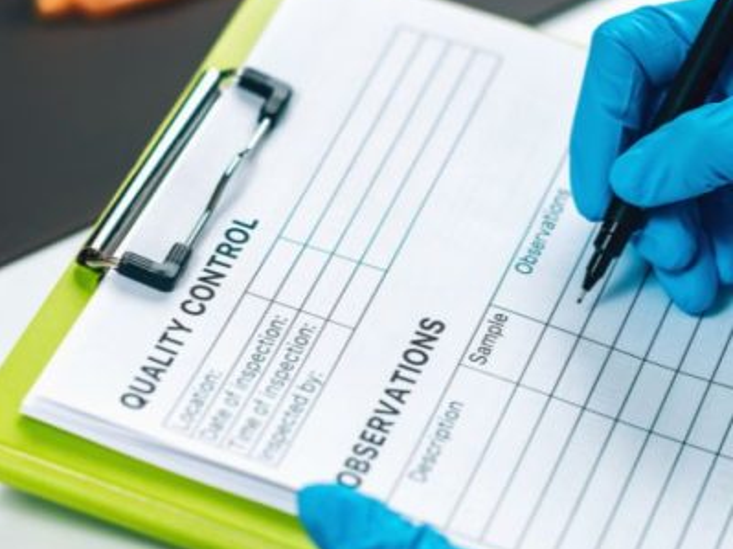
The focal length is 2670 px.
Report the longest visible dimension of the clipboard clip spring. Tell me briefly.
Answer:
Judging from the image, the clipboard clip spring is about 9.5 cm long.
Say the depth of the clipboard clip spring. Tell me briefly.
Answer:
From the lens, the clipboard clip spring is about 101.6 cm away.
